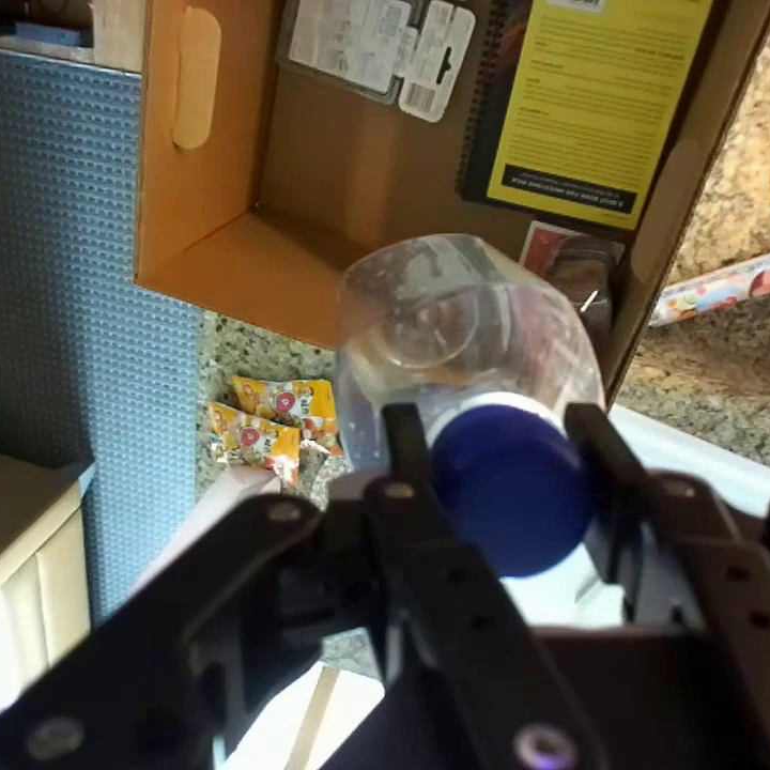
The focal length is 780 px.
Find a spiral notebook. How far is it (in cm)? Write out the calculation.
Position in the image: (587, 60)
Edges: (478, 78), (674, 116)
Apparent size = √((674 - 478)² + (116 - 78)²) = 200 px
Physical size ≈ 17.7 cm
Distance = focal length · physical size / apparent size = 780 · 17.7 / 200 = 69.0 cm
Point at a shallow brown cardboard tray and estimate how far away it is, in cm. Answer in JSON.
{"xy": [306, 178], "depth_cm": 82.4}
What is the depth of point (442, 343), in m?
0.197
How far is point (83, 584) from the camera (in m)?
2.446
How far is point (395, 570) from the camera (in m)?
0.102
